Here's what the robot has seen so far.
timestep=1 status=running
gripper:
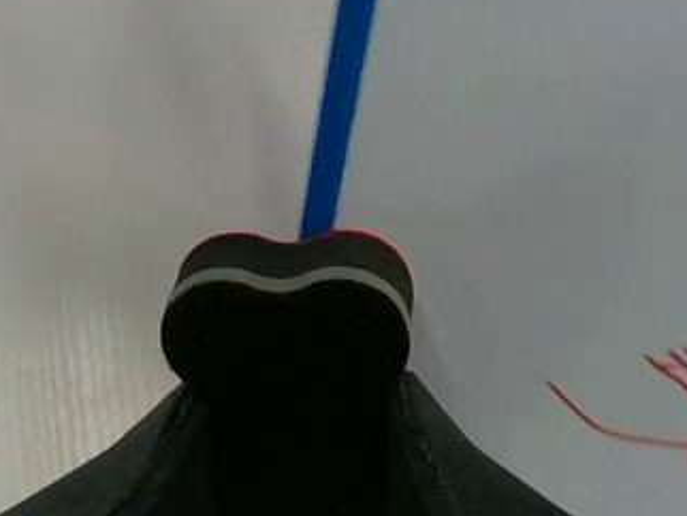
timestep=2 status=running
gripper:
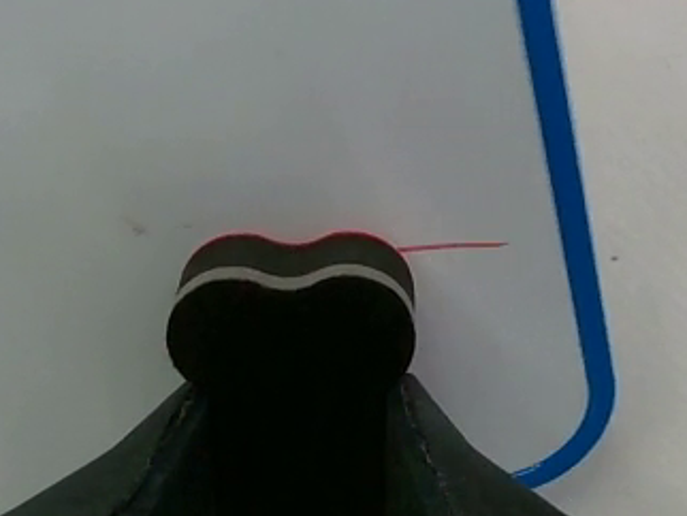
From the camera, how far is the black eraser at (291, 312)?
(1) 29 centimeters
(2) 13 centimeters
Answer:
(2) 13 centimeters
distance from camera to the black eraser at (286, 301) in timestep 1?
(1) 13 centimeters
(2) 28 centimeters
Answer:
(1) 13 centimeters
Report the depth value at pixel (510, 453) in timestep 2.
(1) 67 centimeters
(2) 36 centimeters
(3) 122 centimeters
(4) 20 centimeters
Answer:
(4) 20 centimeters
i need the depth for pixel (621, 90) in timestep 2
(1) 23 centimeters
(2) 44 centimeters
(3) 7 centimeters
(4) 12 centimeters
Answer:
(1) 23 centimeters
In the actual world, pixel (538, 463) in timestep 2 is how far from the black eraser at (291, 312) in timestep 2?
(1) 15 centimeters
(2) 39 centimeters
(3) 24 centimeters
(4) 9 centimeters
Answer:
(4) 9 centimeters
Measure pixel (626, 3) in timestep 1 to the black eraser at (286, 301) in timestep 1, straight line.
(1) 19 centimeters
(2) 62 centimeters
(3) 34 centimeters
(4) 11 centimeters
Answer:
(1) 19 centimeters
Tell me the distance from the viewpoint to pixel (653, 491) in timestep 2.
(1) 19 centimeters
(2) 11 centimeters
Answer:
(1) 19 centimeters
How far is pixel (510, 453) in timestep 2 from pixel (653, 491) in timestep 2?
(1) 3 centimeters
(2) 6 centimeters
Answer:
(1) 3 centimeters
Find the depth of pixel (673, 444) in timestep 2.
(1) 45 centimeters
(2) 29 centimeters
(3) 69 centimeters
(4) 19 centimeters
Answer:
(4) 19 centimeters
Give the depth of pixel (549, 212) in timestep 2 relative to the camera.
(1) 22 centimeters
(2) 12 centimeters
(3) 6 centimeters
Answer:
(1) 22 centimeters
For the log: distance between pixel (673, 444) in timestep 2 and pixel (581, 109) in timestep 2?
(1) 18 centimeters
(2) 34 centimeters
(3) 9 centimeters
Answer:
(3) 9 centimeters
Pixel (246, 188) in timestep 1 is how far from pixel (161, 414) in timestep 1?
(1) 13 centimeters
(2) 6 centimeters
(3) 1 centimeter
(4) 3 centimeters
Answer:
(1) 13 centimeters
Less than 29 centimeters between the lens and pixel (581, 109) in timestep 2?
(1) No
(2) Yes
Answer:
(2) Yes
